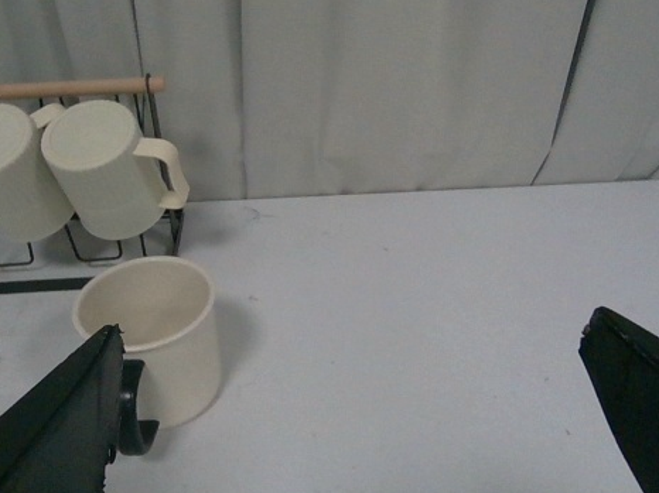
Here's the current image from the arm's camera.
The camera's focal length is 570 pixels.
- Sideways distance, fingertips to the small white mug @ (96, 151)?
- I'd say 6.0 inches left.
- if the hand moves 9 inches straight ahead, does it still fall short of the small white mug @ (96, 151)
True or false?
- True.
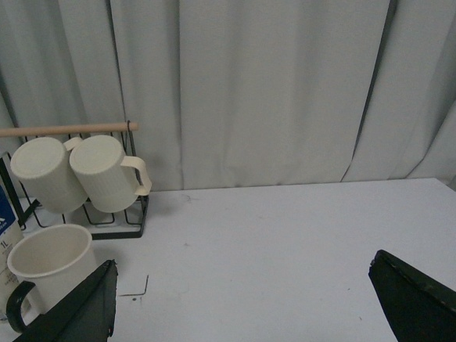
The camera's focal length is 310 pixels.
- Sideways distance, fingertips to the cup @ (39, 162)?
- I'd say 9.3 inches left.
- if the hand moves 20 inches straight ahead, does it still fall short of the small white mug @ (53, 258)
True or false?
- False.
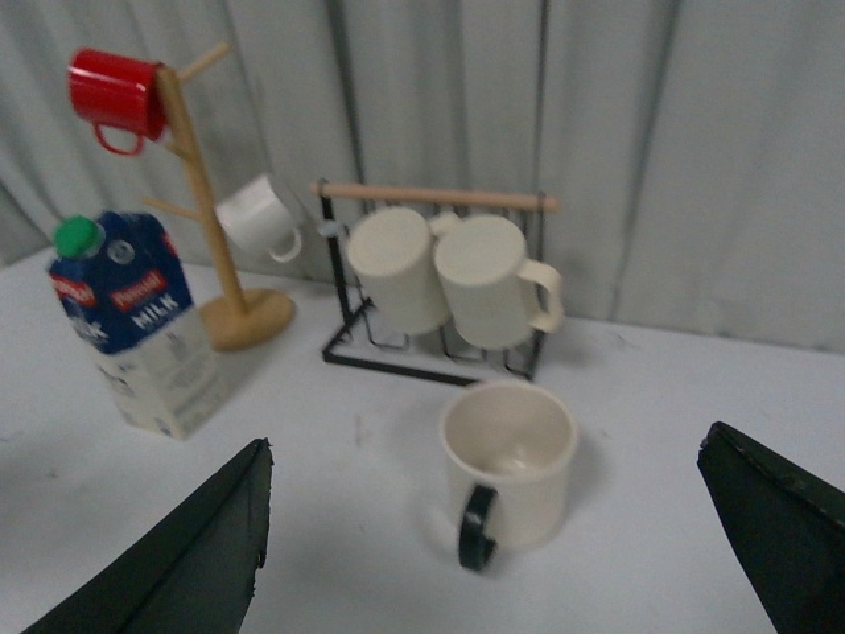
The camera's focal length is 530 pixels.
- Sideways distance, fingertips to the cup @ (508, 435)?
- I'd say 2.4 inches right.
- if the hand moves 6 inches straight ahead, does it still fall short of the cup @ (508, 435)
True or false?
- True.
